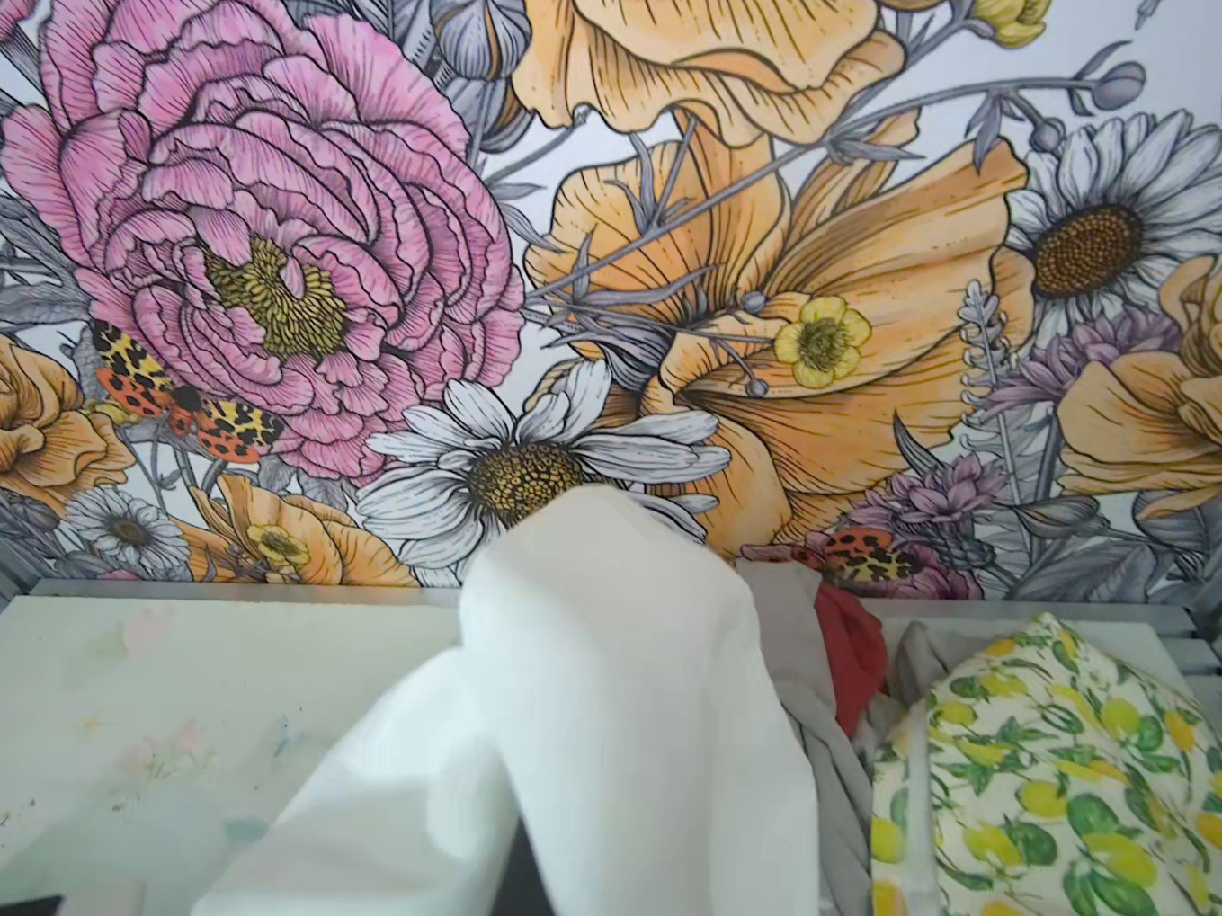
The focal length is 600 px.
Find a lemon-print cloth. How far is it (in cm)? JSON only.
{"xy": [1092, 822], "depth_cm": 29.1}
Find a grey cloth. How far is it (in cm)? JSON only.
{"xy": [781, 582], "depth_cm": 46.4}
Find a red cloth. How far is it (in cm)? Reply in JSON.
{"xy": [853, 637], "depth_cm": 42.3}
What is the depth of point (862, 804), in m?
0.329
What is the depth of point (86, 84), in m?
0.355
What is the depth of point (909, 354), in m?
0.395
